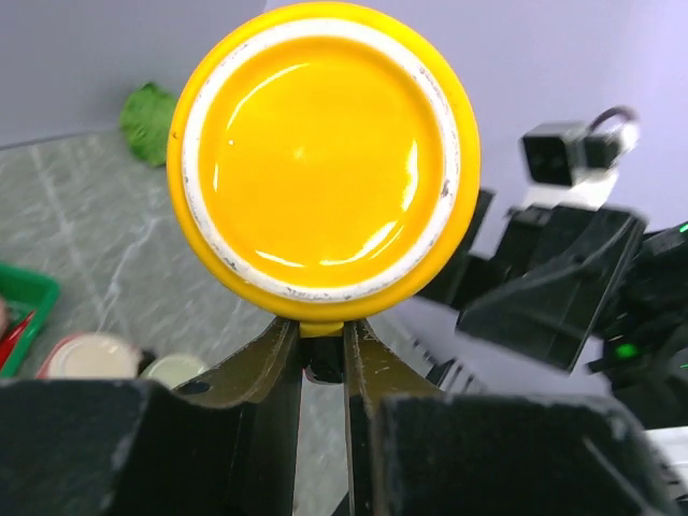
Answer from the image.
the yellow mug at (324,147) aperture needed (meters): 0.076
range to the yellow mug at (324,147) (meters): 0.102
